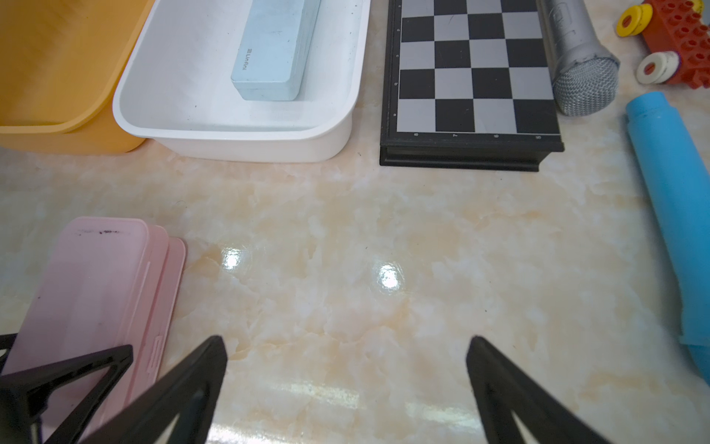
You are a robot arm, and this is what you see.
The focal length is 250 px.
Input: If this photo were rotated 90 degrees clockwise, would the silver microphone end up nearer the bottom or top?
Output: Bottom
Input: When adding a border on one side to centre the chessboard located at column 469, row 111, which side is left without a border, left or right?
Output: Left
